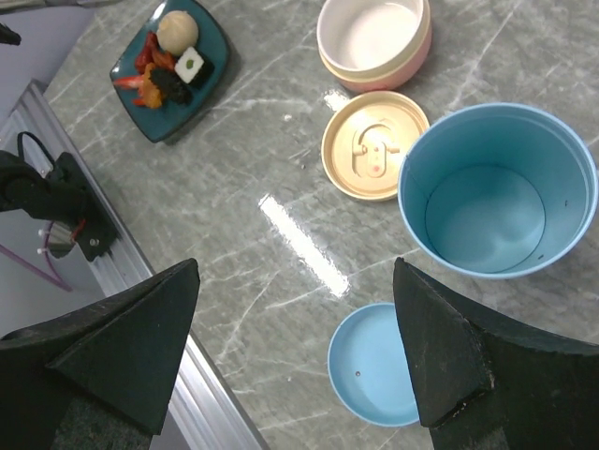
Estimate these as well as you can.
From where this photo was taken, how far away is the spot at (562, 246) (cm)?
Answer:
21 centimeters
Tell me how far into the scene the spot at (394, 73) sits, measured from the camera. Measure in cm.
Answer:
36 centimeters
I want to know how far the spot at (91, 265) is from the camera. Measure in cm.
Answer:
57 centimeters
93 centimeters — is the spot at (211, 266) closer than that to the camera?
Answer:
yes
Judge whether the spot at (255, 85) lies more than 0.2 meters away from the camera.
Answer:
yes
